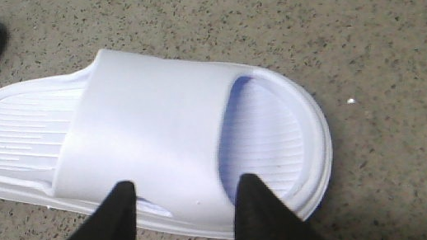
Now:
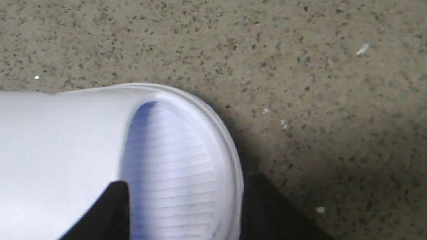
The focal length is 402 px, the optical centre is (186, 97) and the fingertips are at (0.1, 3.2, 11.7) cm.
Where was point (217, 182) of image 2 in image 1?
[306, 148]
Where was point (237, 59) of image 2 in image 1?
[327, 55]
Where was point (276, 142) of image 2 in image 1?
[359, 128]
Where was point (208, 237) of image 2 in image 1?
[294, 190]
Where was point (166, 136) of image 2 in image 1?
[257, 108]
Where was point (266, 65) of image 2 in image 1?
[355, 63]
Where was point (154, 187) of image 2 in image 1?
[244, 149]
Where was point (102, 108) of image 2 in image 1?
[208, 72]
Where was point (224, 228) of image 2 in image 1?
[312, 183]
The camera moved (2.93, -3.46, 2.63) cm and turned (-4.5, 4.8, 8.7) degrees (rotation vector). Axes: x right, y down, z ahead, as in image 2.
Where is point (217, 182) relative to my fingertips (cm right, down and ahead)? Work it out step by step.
In image 1: (306, 148)
Lens distortion: small
Without the rotation = (306, 148) rotated by (4.5, -4.8, -8.7) degrees = (273, 100)
Shift in y = 100 - 182 = -82 px
Pixels from centre = 100 - 97 = 3 px
Depth = (focal length * move down - pixels from centre * move ahead) / shift = (402 * (-3.46) - 3 * 2.63) / (-82) = (-1390.92 - 7.89) / (-82) = -1398.81 / (-82) = 17.1 cm
Right of the camera = (x - centre x) * depth / focal length = (217 - 186) * 17.1 / 402 = 1.3 cm
Down from the camera = (y - centre y) * depth / focal length = (182 - 97) * 17.1 / 402 = 3.6 cm
From the fingertips = (right, down, depth) - fingertips = (1.3, 3.6, 17.1) - (0.1, 3.2, 11.7) = (1.2, 0.4, 5.4) cm
Would closing now pinch that exact spot? no
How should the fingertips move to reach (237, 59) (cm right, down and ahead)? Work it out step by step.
In image 1: (327, 55)
Lens distortion: small
Without the rotation = (327, 55) rotated by (4.5, -4.8, -8.7) degrees = (282, 6)
Shift in y = 6 - 59 = -53 px
Pixels from centre = 6 - 97 = -91 px
Depth = (focal length * move down - pixels from centre * move ahead) / shift = (402 * (-3.46) - (-91) * 2.63) / (-53) = (-1390.92 - (-239.33)) / (-53) = -1151.59 / (-53) = 21.7 cm
Right of the camera = (x - centre x) * depth / focal length = (237 - 186) * 21.7 / 402 = 2.8 cm
Down from the camera = (y - centre y) * depth / focal length = (59 - 97) * 21.7 / 402 = -2.1 cm
From the fingertips = (right, down, depth) - fingertips = (2.8, -2.1, 21.7) - (0.1, 3.2, 11.7) = (2.7, -5.3, 10.0) cm
Would closing now pinch that exact spot? no
